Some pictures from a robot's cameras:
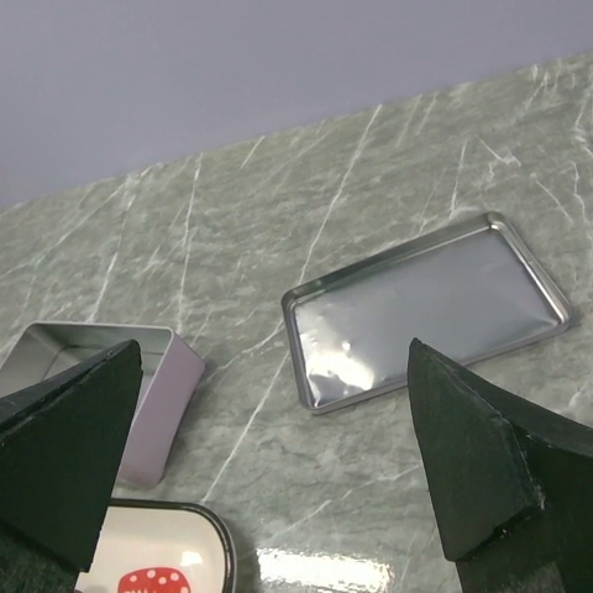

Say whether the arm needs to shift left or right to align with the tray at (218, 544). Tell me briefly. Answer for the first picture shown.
Left, that's it.
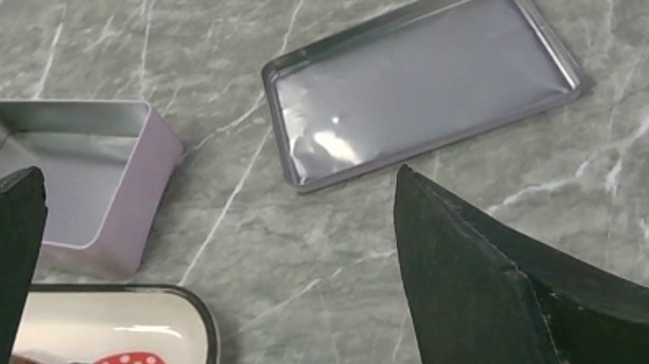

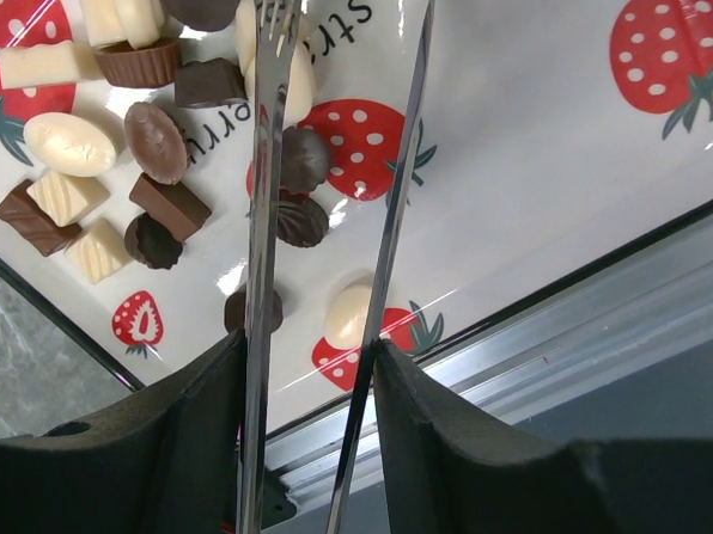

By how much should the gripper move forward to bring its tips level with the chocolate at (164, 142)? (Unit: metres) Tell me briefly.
0.102m along the approach axis.
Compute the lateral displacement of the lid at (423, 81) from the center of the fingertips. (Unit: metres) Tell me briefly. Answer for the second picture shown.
0.130m right, more or less.
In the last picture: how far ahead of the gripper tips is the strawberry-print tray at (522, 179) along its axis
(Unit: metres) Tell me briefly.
About 0.103m, forward only.
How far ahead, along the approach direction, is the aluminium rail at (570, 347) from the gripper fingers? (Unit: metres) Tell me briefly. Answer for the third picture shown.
0.068m in the pointing direction.
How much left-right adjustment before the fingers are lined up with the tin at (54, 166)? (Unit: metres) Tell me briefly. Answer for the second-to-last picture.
Probably 0.148m left.
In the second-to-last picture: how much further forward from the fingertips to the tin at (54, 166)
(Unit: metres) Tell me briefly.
0.218m.
